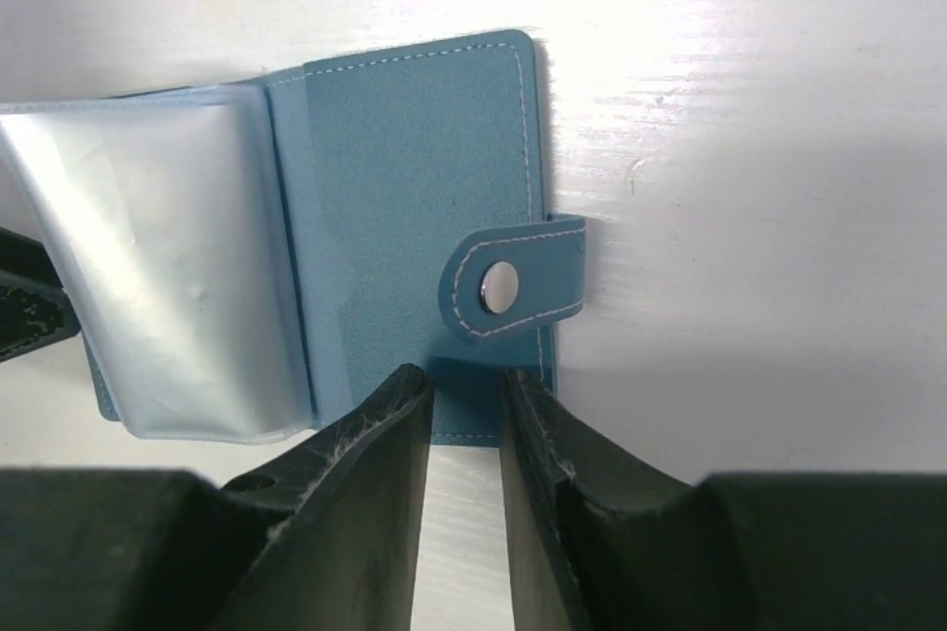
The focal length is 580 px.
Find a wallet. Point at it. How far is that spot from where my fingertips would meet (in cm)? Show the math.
Where the fingertips would meet: pixel (464, 380), depth ~ 14.9 cm
Wallet: pixel (284, 213), depth ~ 15.9 cm
Forward = object depth - fingertip depth = 15.9 - 14.9 = 1.0 cm
Right of the fingertips ~ -5.0 cm
Down from the fingertips ~ -4.5 cm
Distance = sqrt(forward**2 + right**2 + down**2) = sqrt(1.0**2 + (-5.0)**2 + (-4.5)**2) = 6.8 cm
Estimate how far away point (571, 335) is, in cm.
14.8
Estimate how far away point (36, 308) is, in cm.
16.0
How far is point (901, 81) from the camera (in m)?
0.11
